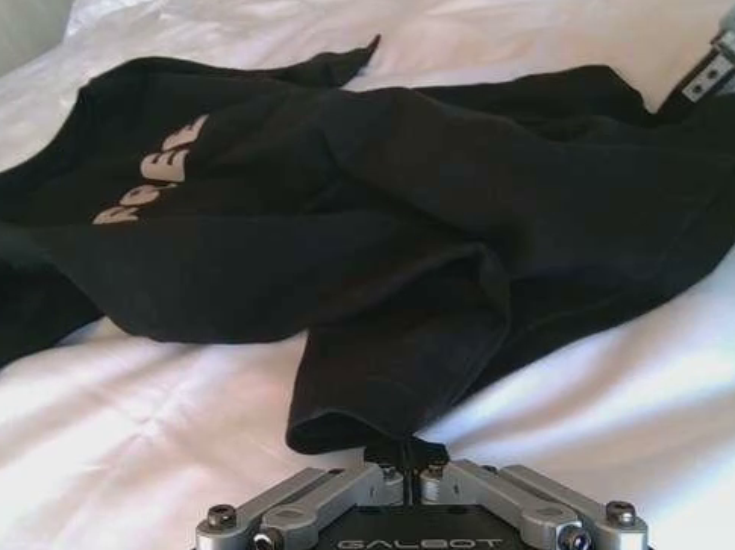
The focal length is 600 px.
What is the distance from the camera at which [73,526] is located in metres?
0.249

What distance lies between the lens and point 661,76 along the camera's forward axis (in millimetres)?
409

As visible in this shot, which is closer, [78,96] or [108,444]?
[108,444]

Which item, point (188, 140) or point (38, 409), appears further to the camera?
point (188, 140)

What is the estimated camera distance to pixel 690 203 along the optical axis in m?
0.247

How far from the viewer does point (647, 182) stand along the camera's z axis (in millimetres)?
260

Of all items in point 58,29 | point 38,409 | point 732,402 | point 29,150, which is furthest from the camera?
point 58,29

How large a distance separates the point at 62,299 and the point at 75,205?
237 mm

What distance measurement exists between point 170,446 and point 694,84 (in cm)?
35.2

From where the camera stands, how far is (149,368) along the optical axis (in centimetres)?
30.3

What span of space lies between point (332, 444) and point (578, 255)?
0.409ft

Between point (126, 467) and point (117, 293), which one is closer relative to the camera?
point (126, 467)

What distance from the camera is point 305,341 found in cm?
28.2

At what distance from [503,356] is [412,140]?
0.145 metres

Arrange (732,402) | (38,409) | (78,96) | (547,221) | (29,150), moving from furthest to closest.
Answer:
(29,150) > (78,96) > (38,409) > (547,221) > (732,402)

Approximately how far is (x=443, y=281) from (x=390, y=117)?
0.126 metres

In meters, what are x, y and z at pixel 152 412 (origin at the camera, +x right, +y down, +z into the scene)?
(-0.104, 0.067, 0.284)

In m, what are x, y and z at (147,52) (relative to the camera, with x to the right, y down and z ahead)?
(-0.325, -0.328, 0.903)

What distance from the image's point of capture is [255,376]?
279 millimetres

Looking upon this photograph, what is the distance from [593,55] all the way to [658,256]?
0.281 metres

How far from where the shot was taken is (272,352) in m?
0.286

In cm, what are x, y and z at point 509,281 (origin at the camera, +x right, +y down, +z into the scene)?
(5.9, 0.3, 25.0)

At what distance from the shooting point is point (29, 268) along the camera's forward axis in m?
0.397
